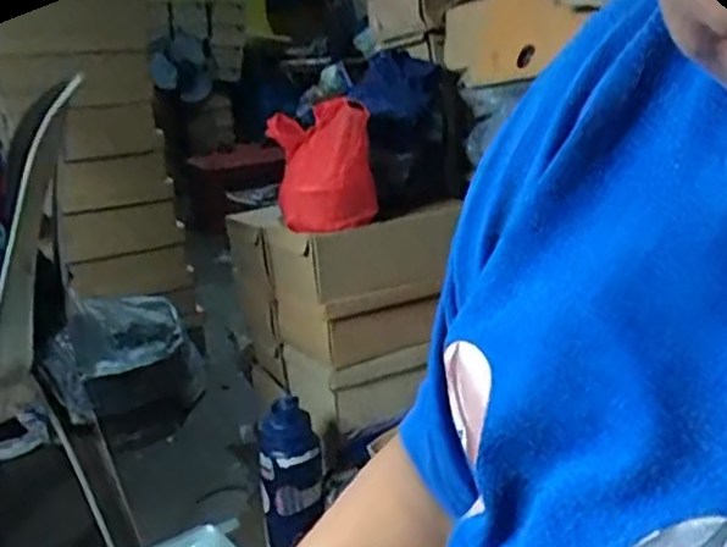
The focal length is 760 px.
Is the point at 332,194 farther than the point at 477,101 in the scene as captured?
No

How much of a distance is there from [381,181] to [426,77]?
0.760 ft

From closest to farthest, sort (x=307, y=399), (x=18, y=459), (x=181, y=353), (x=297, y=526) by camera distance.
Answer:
(x=297, y=526), (x=307, y=399), (x=18, y=459), (x=181, y=353)

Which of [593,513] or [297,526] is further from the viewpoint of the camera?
[297,526]

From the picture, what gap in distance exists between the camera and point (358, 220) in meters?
1.122

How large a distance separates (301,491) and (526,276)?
92.1 cm

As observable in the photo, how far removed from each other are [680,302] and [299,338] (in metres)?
1.060

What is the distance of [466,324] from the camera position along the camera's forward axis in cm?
22.7

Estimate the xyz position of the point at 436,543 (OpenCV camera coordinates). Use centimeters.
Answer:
(3.7, 13.8, 38.6)

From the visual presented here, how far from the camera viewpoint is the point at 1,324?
895 millimetres

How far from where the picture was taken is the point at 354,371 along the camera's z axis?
3.734 feet

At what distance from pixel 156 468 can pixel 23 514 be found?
296 mm

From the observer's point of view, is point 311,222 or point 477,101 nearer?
point 311,222

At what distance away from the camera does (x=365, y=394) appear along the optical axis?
115.2 centimetres

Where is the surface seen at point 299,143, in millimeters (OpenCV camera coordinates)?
(-96, -195, 1137)

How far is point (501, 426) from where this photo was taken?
20.0cm

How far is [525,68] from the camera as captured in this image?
102.2 cm

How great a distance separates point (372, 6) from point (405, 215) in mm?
417

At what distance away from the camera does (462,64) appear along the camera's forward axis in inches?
46.51

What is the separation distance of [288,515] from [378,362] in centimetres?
25.8

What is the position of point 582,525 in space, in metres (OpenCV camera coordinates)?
(0.052, 0.060, 0.180)

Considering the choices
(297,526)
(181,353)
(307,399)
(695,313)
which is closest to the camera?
(695,313)

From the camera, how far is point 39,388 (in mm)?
979
